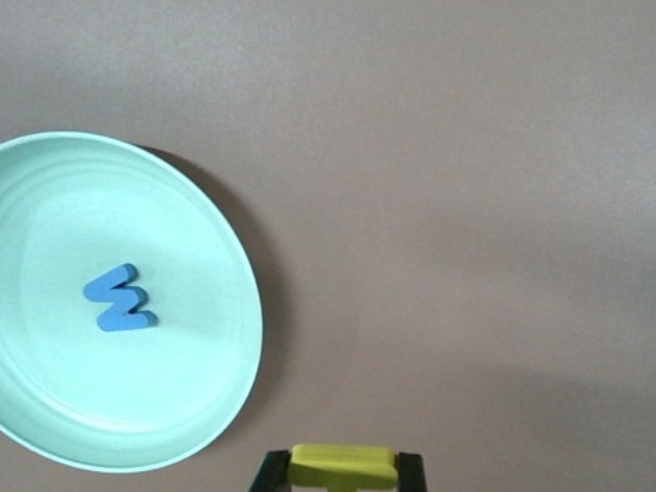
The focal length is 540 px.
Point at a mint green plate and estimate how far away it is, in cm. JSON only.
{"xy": [50, 209], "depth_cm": 31.7}
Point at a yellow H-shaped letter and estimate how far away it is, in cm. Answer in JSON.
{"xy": [345, 470], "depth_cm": 14.2}
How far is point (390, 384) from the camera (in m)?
0.335
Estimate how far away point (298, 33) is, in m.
0.289
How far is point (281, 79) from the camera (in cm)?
29.5
